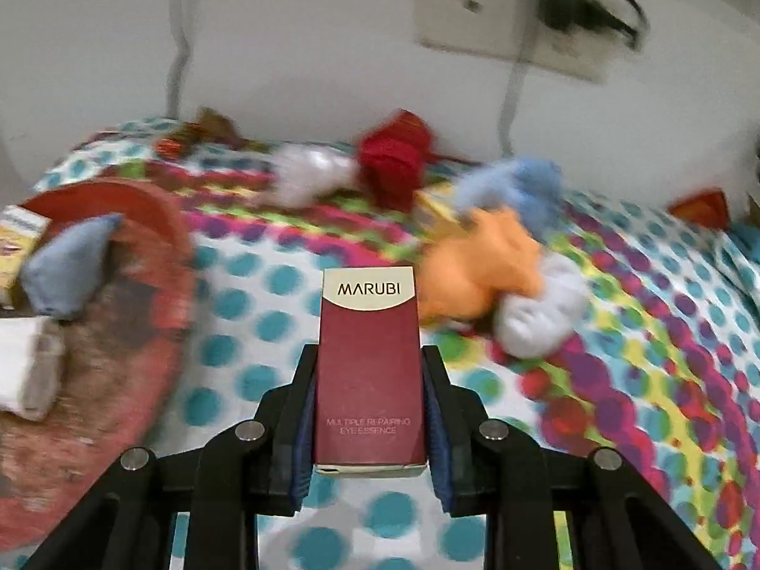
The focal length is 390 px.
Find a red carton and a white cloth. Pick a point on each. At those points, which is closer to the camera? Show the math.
Red carton: pixel (368, 395), depth ≈ 9.6 cm
White cloth: pixel (532, 327), depth ≈ 19.1 cm
Comparison: 9.6 < 19.1
Closer: red carton
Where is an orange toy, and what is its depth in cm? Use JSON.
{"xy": [462, 273], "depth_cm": 20.7}
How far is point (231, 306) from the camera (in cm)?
24.2
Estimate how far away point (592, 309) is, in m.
0.24
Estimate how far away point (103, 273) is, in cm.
25.6
